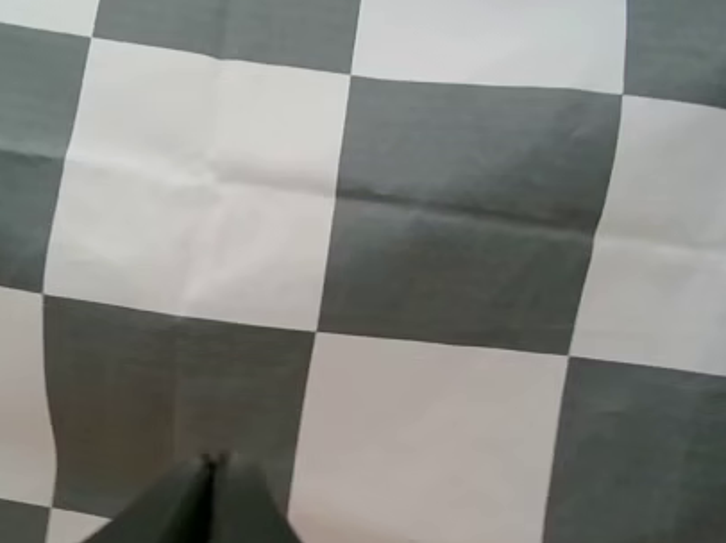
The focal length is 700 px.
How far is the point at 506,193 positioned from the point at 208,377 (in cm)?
20.2

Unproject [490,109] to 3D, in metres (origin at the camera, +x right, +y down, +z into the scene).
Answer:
(0.072, -0.092, 0.406)

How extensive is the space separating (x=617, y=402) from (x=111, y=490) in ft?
1.053

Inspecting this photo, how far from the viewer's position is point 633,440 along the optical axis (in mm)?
435

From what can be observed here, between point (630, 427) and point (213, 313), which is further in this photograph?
point (630, 427)

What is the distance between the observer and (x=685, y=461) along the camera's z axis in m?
0.437

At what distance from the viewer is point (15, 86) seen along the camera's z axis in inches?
15.11

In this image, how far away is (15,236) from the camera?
37.8cm

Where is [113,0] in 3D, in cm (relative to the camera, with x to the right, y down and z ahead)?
(-14.8, -16.1, 40.2)

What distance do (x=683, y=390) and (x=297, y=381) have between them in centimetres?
23.4

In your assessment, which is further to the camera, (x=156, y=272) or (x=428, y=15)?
(x=428, y=15)

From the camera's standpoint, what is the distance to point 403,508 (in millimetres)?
426

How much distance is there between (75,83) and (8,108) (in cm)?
4.1

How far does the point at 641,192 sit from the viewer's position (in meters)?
0.418

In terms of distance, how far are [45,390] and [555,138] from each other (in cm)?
33.6

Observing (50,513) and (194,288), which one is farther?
(50,513)

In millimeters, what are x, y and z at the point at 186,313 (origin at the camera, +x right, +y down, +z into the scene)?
(-100, 24, 387)

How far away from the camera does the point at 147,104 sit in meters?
0.394

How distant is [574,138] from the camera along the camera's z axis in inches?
16.16

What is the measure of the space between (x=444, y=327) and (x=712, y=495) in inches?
7.83

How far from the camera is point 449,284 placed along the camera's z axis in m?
0.408
